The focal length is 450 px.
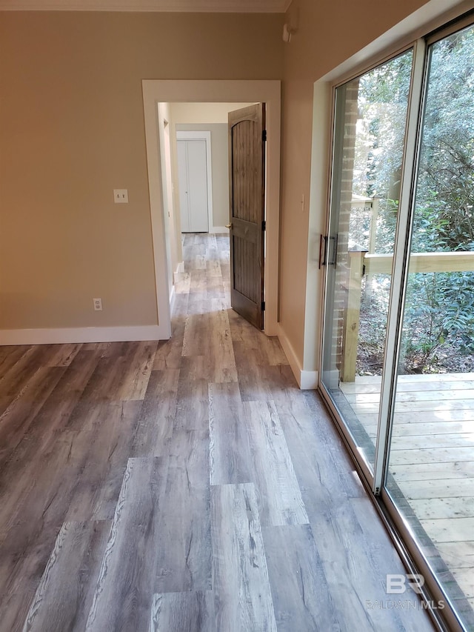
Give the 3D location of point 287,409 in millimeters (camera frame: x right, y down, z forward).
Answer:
(324, 595, 2867)

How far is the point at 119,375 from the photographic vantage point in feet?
11.1

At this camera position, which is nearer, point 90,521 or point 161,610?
point 161,610

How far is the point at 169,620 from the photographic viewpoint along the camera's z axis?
1.56 meters

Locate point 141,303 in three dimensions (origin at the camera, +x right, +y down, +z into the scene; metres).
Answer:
(-0.85, -0.11, 3.96)

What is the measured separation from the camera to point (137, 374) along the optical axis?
340cm

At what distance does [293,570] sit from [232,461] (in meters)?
0.71

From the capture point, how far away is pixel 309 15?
2.62 meters

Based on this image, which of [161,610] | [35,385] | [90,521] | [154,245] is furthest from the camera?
[154,245]

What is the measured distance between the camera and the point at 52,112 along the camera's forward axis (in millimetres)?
3447

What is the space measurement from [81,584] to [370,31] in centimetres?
237

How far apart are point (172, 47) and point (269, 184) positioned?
1250 mm

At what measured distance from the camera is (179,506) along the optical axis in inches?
81.6

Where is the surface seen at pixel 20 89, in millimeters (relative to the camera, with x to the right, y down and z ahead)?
(-1629, -1704, 3379)

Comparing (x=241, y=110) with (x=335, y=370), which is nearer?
(x=335, y=370)

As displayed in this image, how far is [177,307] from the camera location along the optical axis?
4.98 m

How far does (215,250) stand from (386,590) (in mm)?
7023

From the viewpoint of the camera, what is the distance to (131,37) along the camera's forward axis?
3355 mm

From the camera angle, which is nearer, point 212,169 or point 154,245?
point 154,245

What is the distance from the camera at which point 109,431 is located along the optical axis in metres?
2.67

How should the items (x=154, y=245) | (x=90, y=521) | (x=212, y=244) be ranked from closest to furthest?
(x=90, y=521) < (x=154, y=245) < (x=212, y=244)

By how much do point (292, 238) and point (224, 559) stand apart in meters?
2.28

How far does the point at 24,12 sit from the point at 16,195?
1.30 metres
